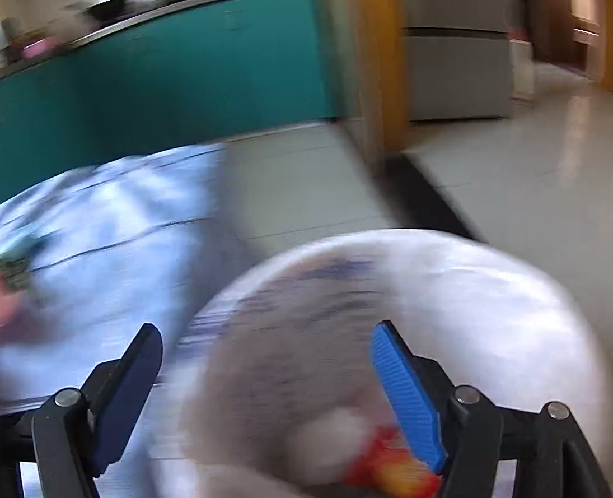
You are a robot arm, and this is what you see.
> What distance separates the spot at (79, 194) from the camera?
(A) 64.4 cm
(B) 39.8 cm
B
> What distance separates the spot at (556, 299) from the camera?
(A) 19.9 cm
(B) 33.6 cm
A
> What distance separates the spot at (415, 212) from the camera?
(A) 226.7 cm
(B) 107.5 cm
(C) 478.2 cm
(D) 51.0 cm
B
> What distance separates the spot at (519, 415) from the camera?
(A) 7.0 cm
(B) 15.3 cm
A
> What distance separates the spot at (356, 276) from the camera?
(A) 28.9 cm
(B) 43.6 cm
A
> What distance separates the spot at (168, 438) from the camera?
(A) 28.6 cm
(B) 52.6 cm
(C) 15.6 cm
C
